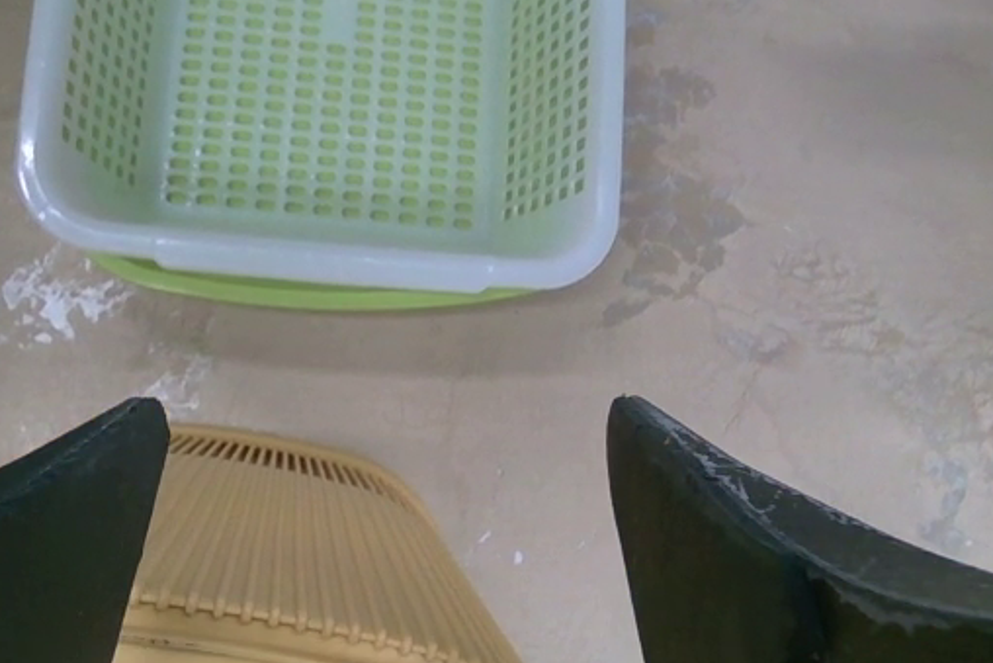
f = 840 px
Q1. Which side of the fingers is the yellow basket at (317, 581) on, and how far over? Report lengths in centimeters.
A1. 1.8 cm to the left

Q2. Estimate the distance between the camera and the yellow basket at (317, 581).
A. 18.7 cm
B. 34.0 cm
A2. A.

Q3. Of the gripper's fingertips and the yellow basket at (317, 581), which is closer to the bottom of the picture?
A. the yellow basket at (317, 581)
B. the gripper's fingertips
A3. A.

